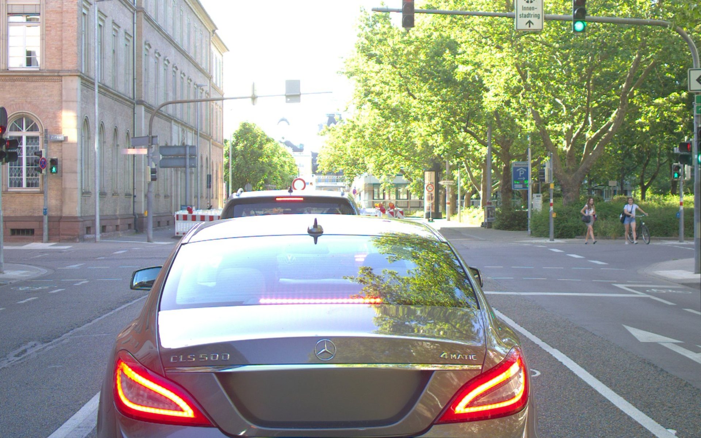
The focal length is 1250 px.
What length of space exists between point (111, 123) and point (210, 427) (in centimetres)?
4521

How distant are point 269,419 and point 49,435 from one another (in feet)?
13.3

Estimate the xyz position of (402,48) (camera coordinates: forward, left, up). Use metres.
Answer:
(72.95, -3.17, 9.62)

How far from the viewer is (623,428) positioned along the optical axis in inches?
335

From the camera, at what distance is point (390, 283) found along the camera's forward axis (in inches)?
216

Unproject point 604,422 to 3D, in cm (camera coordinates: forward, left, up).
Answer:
(868, -178, -144)

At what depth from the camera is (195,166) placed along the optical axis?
73.4 meters

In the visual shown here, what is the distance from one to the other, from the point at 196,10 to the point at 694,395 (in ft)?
213

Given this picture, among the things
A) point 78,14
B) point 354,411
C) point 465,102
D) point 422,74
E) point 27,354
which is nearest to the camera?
point 354,411

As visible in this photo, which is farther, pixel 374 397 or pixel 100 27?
pixel 100 27

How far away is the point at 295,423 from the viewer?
459 centimetres

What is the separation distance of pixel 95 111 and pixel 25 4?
4473 mm

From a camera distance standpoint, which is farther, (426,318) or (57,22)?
(57,22)

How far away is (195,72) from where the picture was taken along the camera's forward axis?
7193cm

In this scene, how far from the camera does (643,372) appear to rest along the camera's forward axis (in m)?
11.4

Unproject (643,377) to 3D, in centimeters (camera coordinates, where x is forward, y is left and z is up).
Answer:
(1106, -261, -143)

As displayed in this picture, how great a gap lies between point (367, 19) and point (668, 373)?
200 ft

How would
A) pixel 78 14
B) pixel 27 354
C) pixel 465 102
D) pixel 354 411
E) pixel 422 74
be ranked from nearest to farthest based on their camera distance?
pixel 354 411, pixel 27 354, pixel 78 14, pixel 465 102, pixel 422 74

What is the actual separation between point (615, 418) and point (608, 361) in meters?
3.22

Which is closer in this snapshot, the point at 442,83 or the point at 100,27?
the point at 100,27

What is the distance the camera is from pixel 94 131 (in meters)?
45.3

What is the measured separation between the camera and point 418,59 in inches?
2788

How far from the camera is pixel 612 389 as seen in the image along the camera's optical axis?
1031 centimetres
